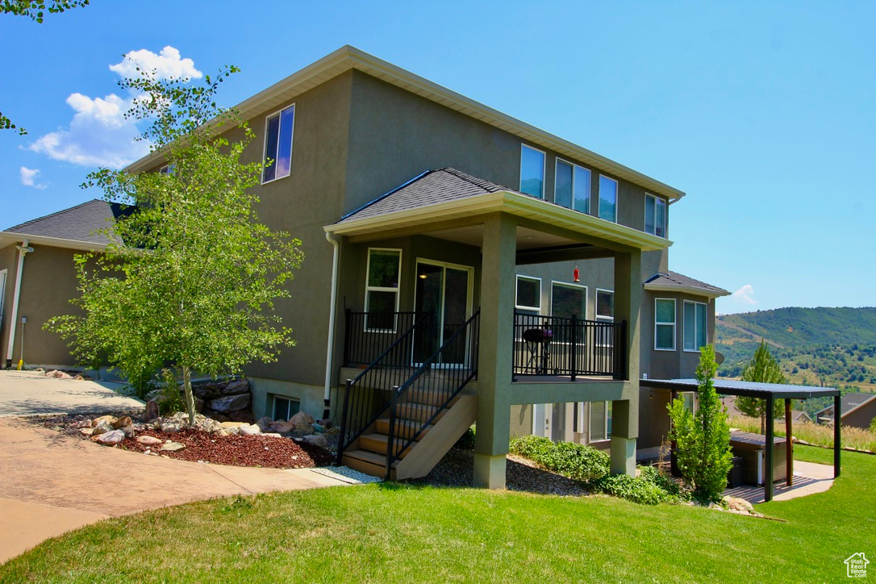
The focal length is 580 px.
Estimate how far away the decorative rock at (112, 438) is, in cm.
767.2
